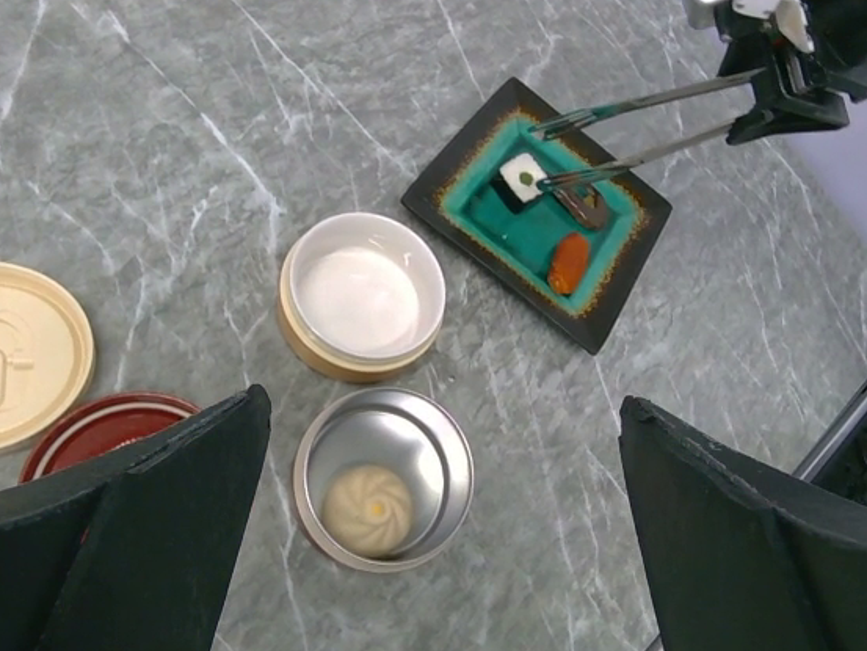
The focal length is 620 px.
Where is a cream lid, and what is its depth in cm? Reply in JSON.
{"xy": [32, 353], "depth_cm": 37.0}
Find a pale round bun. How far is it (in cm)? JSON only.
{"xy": [369, 502], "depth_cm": 38.0}
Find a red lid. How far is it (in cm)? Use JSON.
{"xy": [115, 421], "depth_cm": 37.4}
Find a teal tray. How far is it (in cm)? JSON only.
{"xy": [453, 196], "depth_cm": 52.3}
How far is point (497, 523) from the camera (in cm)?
45.5
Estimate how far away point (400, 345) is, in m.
0.442
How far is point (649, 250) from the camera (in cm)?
57.9
